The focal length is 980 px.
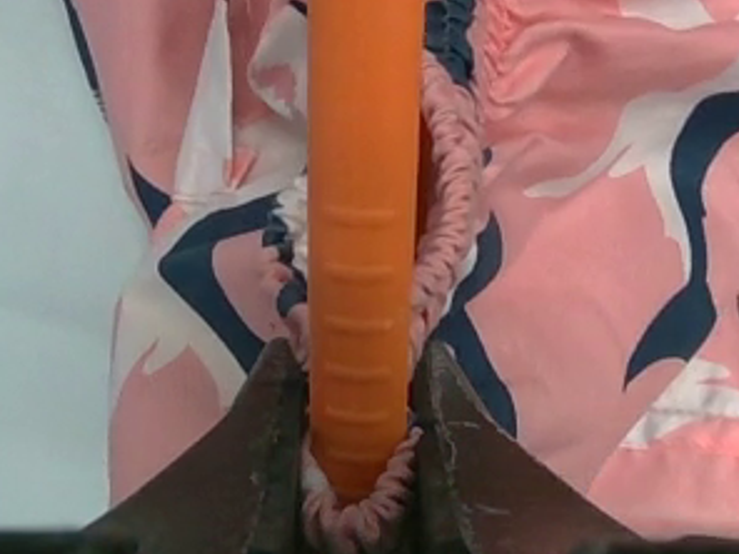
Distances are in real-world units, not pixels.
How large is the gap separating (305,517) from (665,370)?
4.48 inches

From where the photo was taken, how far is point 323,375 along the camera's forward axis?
105 mm

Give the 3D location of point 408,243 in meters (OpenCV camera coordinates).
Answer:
(0.004, -0.004, 0.101)

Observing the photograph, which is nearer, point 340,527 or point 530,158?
point 340,527

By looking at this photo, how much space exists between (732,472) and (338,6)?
188 millimetres

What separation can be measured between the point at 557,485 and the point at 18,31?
0.956 ft

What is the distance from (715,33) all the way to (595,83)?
0.091 feet

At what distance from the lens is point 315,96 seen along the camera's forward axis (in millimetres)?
95

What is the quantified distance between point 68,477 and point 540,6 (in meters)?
0.258

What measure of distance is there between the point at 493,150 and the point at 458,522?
0.103 metres

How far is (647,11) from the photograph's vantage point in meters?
0.182

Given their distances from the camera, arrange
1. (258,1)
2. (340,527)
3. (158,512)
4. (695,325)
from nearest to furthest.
(158,512) → (340,527) → (695,325) → (258,1)

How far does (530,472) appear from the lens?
94 millimetres

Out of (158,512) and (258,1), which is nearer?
(158,512)

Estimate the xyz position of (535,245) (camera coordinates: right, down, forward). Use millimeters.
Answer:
(31, -6, 180)

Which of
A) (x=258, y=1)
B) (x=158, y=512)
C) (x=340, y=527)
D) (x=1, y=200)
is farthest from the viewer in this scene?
(x=1, y=200)

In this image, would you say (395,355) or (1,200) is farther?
(1,200)

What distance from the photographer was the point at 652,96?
189mm

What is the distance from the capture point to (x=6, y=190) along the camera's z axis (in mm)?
339

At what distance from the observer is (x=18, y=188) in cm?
33.7

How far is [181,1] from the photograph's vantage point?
24.3 cm

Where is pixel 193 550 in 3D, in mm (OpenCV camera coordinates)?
(-13, 21, 75)

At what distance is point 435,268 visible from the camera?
0.125m
